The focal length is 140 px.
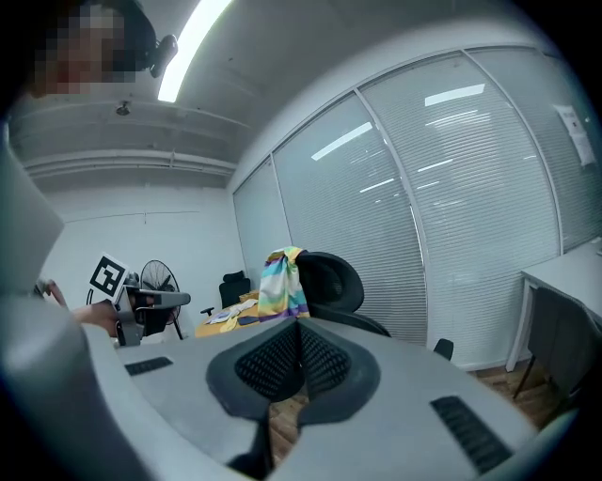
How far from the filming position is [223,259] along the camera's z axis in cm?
208.5

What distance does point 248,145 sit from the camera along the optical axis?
179.4cm

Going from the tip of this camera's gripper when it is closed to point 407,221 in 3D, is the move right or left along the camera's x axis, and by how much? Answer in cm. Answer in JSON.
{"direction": "right", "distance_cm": 69.0}

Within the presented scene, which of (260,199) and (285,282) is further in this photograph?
(260,199)

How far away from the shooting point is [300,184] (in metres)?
1.29

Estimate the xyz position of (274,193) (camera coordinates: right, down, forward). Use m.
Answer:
(-0.294, -0.577, 1.537)

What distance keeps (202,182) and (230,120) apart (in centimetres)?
117.7

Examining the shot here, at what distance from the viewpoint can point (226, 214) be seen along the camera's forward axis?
7.447 ft

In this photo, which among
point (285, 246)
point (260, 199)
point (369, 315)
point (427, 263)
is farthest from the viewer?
point (260, 199)

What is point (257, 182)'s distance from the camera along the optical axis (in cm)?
174.0

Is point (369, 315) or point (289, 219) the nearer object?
point (369, 315)

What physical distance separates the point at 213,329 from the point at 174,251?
146.9cm

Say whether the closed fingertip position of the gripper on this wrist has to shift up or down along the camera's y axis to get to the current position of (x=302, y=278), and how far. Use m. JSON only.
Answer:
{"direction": "down", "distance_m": 0.038}

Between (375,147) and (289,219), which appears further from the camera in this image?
(289,219)

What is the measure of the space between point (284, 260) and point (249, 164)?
77.51 inches

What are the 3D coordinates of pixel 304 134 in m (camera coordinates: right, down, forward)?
(0.040, -1.081, 1.199)

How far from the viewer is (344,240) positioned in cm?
107.1

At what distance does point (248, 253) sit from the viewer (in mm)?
2025

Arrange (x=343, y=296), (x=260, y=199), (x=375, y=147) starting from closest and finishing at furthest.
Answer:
(x=343, y=296) < (x=375, y=147) < (x=260, y=199)

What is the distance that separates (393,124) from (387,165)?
0.33 m

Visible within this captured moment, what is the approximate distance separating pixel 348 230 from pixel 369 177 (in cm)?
42.1

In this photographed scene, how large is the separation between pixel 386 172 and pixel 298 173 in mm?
789

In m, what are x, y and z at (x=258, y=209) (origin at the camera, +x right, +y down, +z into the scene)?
(-0.544, -0.441, 1.769)

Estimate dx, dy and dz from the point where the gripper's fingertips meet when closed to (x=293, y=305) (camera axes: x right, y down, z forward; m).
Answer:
(-0.012, 0.109, 0.248)

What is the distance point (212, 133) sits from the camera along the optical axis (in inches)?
68.15

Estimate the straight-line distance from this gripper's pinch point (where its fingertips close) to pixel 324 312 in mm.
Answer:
245

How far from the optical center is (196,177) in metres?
2.00
